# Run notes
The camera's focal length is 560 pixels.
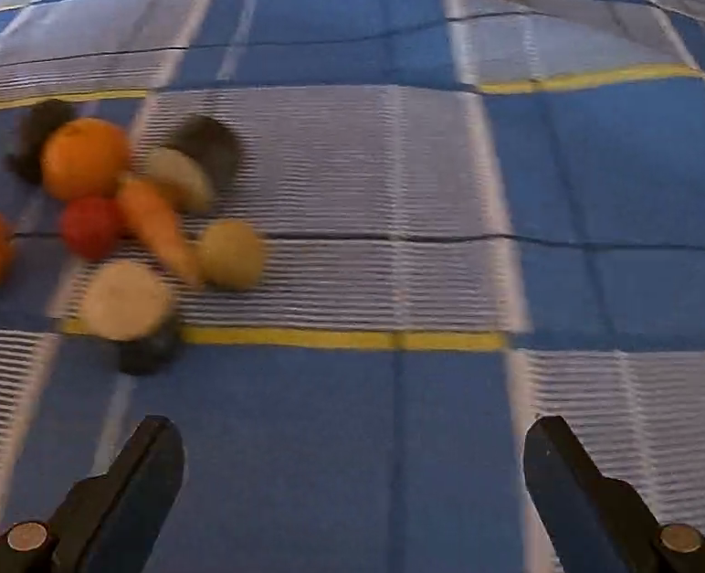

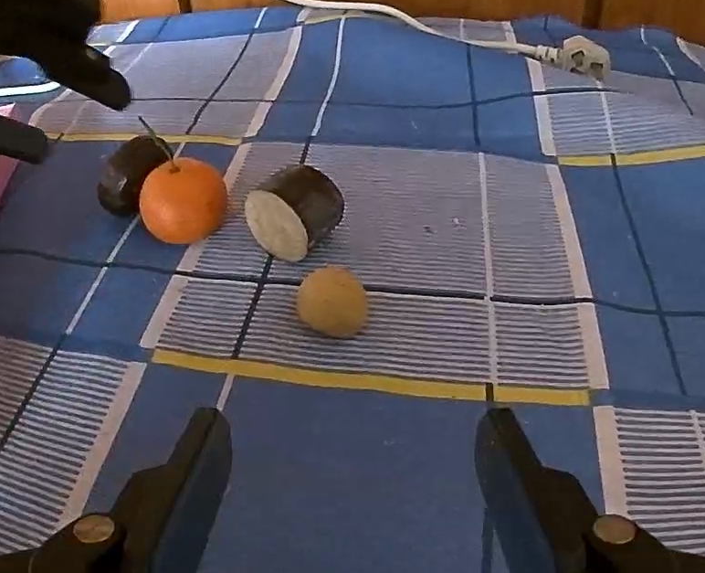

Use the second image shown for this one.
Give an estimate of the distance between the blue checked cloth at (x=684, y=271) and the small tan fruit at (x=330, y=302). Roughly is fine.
It's about 16 cm.
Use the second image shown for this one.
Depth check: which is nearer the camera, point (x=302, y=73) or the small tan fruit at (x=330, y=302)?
The small tan fruit at (x=330, y=302) is closer to the camera.
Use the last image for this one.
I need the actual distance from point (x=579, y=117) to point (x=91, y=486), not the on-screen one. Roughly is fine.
Best guess: 30 cm.
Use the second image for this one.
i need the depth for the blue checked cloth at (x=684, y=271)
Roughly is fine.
23 cm, roughly.
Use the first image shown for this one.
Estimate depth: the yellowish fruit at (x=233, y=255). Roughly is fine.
Depth: 19 cm.
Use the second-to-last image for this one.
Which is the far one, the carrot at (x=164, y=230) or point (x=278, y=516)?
The carrot at (x=164, y=230) is farther.
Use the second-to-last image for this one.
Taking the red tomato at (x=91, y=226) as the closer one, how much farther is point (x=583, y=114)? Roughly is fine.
My estimate is 6 cm.
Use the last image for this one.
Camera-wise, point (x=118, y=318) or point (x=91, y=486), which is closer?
I'd say point (x=91, y=486).
